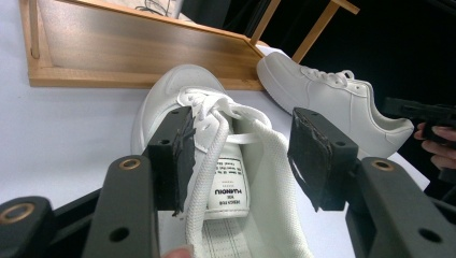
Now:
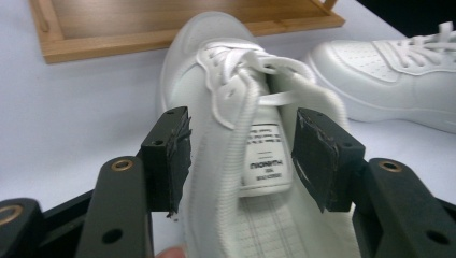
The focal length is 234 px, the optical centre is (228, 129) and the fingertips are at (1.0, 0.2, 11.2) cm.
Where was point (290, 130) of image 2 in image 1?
[250, 166]
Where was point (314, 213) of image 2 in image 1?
[266, 238]
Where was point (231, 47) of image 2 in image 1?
[207, 94]
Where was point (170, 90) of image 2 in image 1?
[150, 123]
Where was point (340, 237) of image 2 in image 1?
[286, 255]
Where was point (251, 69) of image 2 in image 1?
[222, 113]
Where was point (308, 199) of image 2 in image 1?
[262, 226]
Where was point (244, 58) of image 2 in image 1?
[218, 103]
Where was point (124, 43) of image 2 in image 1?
[108, 79]
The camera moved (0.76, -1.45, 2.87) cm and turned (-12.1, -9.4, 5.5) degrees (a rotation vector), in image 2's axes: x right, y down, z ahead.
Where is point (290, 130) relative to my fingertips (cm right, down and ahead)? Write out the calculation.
Same point in image 1: (250, 166)
Lens distortion: small
Without the rotation = (250, 166) rotated by (12.1, 9.4, -5.5) degrees = (291, 112)
Parallax in y = 112 − 130 = -18 px
Pixels from centre = 112 − 129 = -17 px
Depth = (focal length × move down − pixels from centre × move ahead) ÷ parallax = (234 × (-1.45) − (-17) × 2.87) ÷ (-18) = (-339.3 − (-48.79)) ÷ (-18) = -290.51 ÷ (-18) = 16.1 cm
Right of the camera = (x − centre x) × depth ÷ focal length = (290 − 228) × 16.1 ÷ 234 = 4.3 cm
Down from the camera = (y − centre y) × depth ÷ focal length = (130 − 129) × 16.1 ÷ 234 = 0.1 cm
Offset = (right, down, depth) − fingertips = (4.3, 0.1, 16.1) − (1.0, 0.2, 11.2) = (3.3, -0.1, 4.9) cm
Is that point where the fingertips would close? no
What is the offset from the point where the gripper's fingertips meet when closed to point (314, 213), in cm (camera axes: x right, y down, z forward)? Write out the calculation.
Same point in image 1: (266, 238)
Lens distortion: small
Without the rotation = (266, 238) rotated by (12.1, 9.4, -5.5) degrees = (311, 180)
Parallax in y = 180 − 213 = -33 px
Pixels from centre = 180 − 129 = 51 px
Depth = (focal length × move down − pixels from centre × move ahead) ÷ parallax = (234 × (-1.45) − 51 × 2.87) ÷ (-33) = (-339.3 − 146.37) ÷ (-33) = -485.67 ÷ (-33) = 14.7 cm
Right of the camera = (x − centre x) × depth ÷ focal length = (314 − 228) × 14.7 ÷ 234 = 5.4 cm
Down from the camera = (y − centre y) × depth ÷ focal length = (213 − 129) × 14.7 ÷ 234 = 5.3 cm
Offset = (right, down, depth) − fingertips = (5.4, 5.3, 14.7) − (1.0, 0.2, 11.2) = (4.4, 5.1, 3.5) cm
Is that point where the fingertips would close? no
